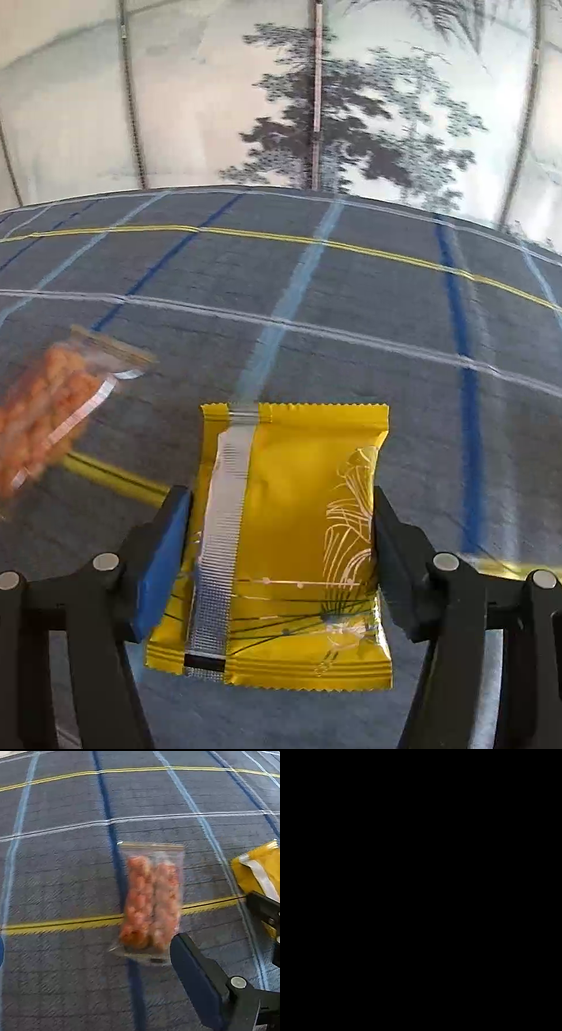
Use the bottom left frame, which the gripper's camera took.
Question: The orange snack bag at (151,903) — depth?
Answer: Around 0.161 m.

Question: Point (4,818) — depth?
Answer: Around 0.226 m.

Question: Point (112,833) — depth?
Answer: Around 0.222 m.

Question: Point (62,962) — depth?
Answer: Around 0.153 m.

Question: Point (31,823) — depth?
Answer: Around 0.223 m.

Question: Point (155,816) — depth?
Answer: Around 0.240 m.

